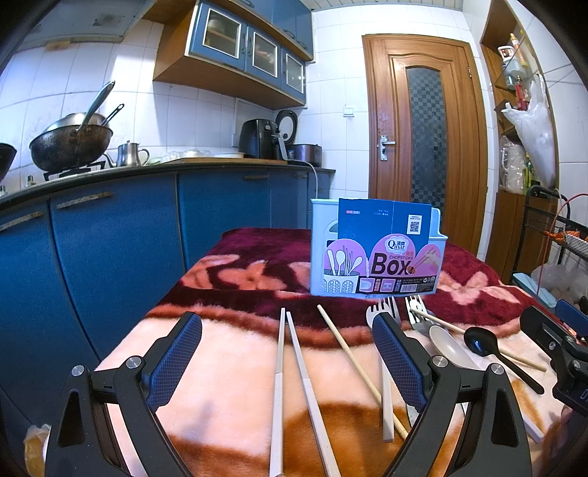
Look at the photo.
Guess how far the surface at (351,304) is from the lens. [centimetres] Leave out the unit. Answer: 25.1
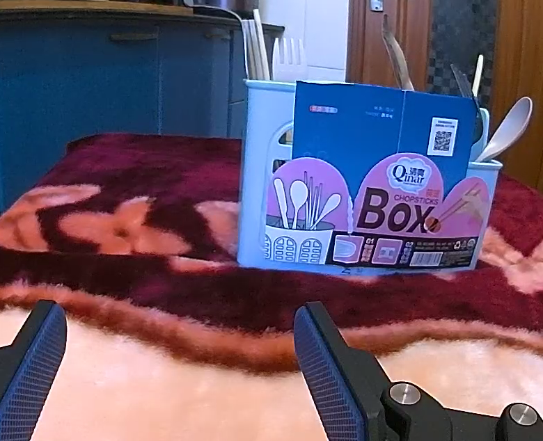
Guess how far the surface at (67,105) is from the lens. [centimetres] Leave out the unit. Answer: 68.7
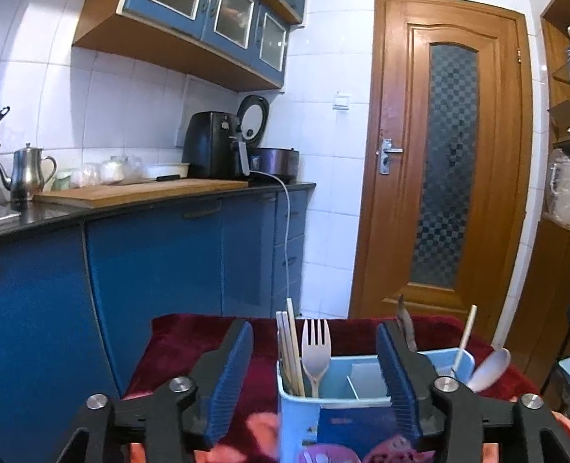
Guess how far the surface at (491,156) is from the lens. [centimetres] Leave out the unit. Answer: 117.5
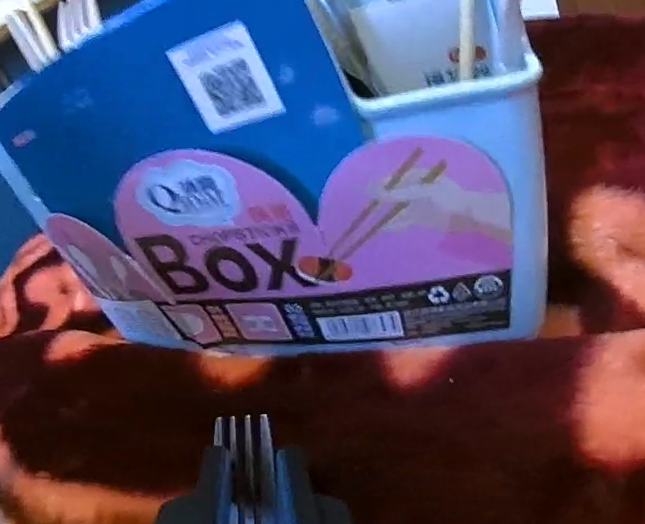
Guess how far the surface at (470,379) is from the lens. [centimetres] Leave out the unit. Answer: 13.0
